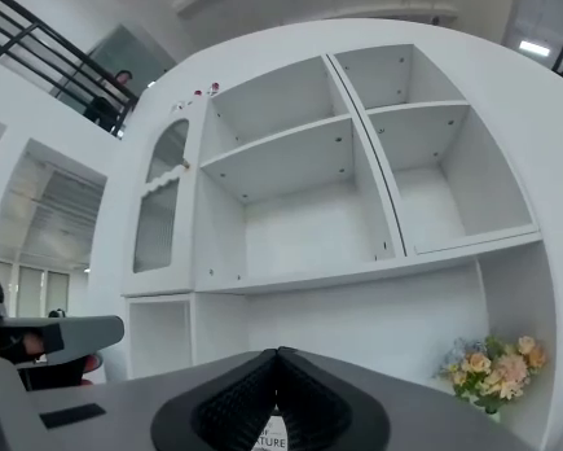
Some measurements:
- Hey, which is nearer the camera, the point at x=241, y=283 or the point at x=260, y=91?
- the point at x=241, y=283
- Find the distance between the point at x=307, y=132 and the camera.
- ~17.2 inches
- Is it more than 37 inches from the camera to the point at x=137, y=134?
- yes
- Between the point at x=124, y=274 and the point at x=132, y=92, how much farther out is the latter?
- ~60.0 inches
- I need to know: is the point at x=379, y=165 over 26 inches from the camera?
- no
